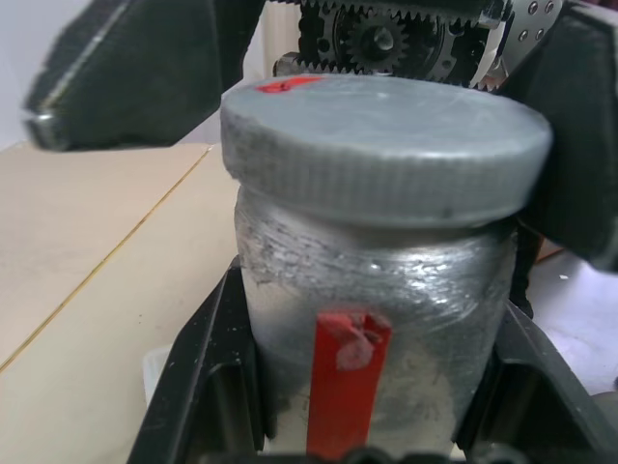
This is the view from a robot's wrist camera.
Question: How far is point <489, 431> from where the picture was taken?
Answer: roughly 6.4 centimeters

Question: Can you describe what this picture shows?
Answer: A silvery jar with a grey cap and a strip of red tape is seen up close between dark gripper parts, with a pale surface behind it.

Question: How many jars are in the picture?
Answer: There is one jar.

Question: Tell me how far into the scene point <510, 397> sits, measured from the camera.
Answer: roughly 6.1 centimeters

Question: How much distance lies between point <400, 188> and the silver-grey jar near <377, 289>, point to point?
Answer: roughly 1.4 centimeters

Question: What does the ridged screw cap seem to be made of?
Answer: It seems to be made of plastic.

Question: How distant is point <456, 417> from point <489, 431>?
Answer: roughly 0.7 centimeters

